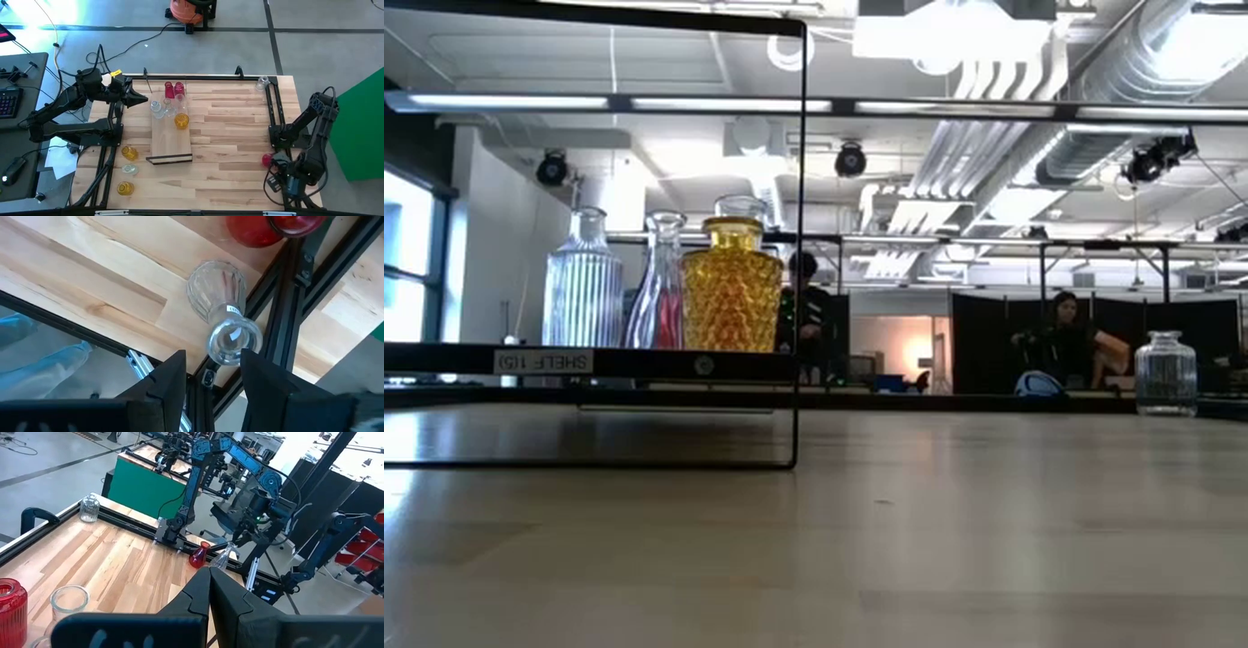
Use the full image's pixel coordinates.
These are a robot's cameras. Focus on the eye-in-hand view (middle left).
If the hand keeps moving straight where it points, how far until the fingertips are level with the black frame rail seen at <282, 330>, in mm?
Approximately 56 mm.

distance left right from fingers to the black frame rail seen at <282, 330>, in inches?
Approximately 2.4 in to the right.

